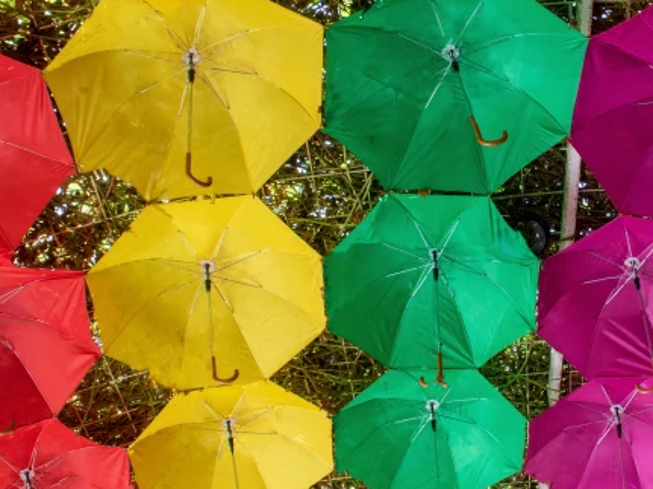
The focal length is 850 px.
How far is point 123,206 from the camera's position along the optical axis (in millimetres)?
5071

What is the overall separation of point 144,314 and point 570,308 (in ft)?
7.19

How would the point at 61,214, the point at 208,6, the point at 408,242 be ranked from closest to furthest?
the point at 208,6, the point at 408,242, the point at 61,214

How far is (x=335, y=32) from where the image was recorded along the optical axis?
11.8 feet

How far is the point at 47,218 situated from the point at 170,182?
1442 millimetres

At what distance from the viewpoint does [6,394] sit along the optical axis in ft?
14.5

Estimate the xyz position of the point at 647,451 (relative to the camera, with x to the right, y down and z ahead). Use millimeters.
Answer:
(1948, 1263, 4952)

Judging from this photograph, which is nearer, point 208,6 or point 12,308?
point 208,6

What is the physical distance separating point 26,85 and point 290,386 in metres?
2.81

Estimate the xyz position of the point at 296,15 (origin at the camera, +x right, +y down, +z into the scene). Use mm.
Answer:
(-126, -985, 3684)

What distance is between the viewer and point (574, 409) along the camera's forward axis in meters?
4.95

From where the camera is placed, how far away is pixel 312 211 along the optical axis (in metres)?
5.15

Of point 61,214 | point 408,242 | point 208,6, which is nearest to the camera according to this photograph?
point 208,6

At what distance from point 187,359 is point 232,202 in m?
0.90

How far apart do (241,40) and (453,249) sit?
1.44 metres

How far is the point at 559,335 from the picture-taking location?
442 centimetres

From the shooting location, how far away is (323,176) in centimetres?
502

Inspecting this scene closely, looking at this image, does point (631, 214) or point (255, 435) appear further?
point (255, 435)

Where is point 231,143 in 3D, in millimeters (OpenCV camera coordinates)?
(-418, -452, 3841)

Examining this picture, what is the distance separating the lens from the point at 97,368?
557 centimetres

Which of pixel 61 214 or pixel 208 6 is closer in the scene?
pixel 208 6

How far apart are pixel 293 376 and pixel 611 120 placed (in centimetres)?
297

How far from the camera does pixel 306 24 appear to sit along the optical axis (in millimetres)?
3680
